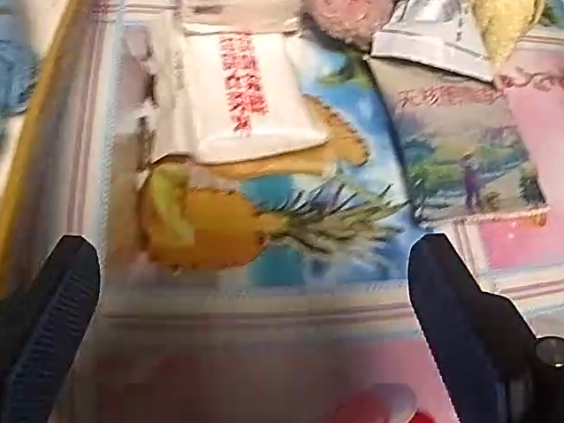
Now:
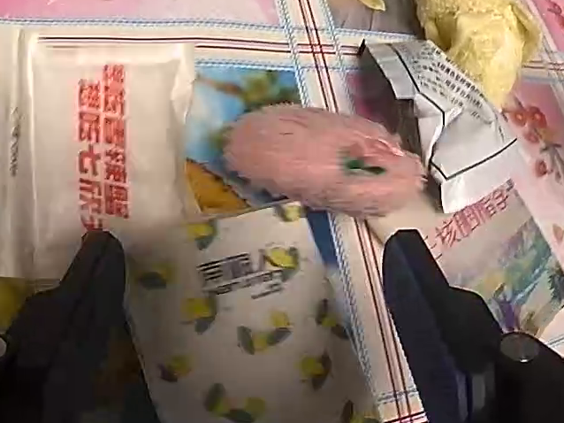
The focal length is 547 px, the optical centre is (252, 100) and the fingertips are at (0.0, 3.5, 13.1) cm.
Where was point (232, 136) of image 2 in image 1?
[337, 80]
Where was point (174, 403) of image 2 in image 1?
[304, 264]
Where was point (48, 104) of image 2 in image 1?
[200, 50]
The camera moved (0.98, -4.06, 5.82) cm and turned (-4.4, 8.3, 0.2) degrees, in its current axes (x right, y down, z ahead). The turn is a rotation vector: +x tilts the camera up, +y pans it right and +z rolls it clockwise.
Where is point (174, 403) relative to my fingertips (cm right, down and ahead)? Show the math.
Match in image 1: (304, 264)
Lens distortion: too large to triangulate
Depth by eye ≈ 12.8 cm
Right of the camera ≈ -2.1 cm
Down from the camera ≈ 8.0 cm
From the fingertips = (right, down, depth) − fingertips = (-2.1, 8.0, 12.8) − (0.0, 3.5, 13.1) = (-2.1, 4.5, -0.3) cm
Between the fingers? no
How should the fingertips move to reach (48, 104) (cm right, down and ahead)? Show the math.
Match in image 1: (200, 50)
Lens distortion: small
Without the rotation = (200, 50) rotated by (4.4, -8.3, -0.2) degrees = (117, 6)
Shift in y = 6 − 104 = -98 px
Pixels from centre = 6 − 100 = -94 px
Depth = (focal length × move down − pixels from centre × move ahead) / shift = (547 × (-4.06) − (-94) × 5.82) / (-98) = (-2220.82 − (-547.08)) / (-98) = -1673.74 / (-98) = 17.1 cm
Right of the camera ≈ -6.7 cm
Down from the camera ≈ 0.2 cm
From the fingertips = (right, down, depth) − fingertips = (-6.7, 0.2, 17.1) − (0.0, 3.5, 13.1) = (-6.7, -3.3, 4.0) cm
Between the fingers? no
